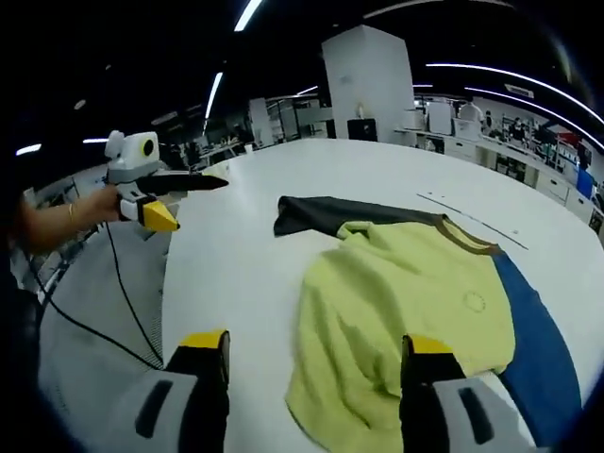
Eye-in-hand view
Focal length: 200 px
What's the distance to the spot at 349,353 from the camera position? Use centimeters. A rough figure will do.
14 centimeters
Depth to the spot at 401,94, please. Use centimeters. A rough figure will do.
214 centimeters
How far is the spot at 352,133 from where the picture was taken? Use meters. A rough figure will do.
2.42 meters
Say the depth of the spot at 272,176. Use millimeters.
699 millimeters
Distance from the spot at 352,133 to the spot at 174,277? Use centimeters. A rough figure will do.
276 centimeters
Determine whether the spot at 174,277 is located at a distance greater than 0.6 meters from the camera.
no
